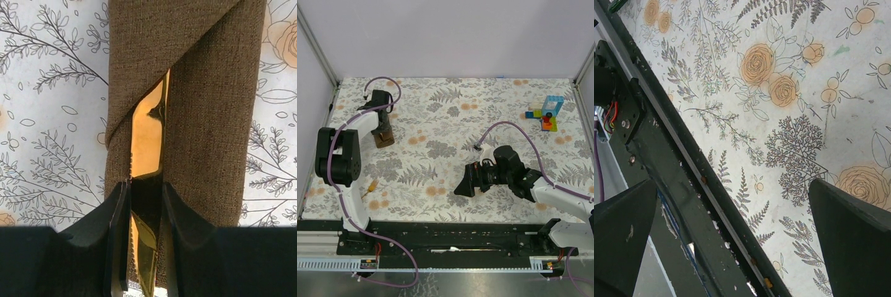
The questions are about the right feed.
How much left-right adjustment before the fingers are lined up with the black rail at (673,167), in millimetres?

77mm to the left

